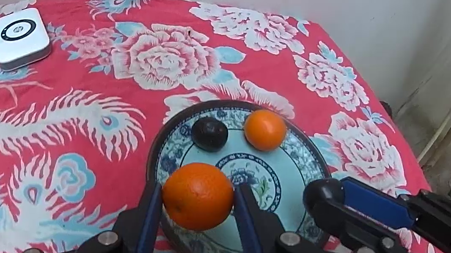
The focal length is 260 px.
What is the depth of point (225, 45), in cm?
29.9
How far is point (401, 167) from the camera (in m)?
0.245
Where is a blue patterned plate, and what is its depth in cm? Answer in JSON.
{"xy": [303, 158], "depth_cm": 20.9}
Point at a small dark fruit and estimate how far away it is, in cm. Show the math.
Location: (210, 134)
Edges: (192, 125), (225, 143)
Apparent span = √((225 − 192)² + (143 − 125)²) = 38 px
Real span ≈ 2.7 cm
Depth = focal length × real span / apparent span = 260 × 2.7 / 38 = 18.5 cm
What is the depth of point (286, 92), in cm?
27.1
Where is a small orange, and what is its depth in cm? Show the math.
Location: (265, 129)
Edges: (254, 148), (274, 112)
Apparent span = √((274 − 254)² + (148 − 112)²) = 41 px
Real span ≈ 3.2 cm
Depth = focal length × real span / apparent span = 260 × 3.2 / 41 = 20.3 cm
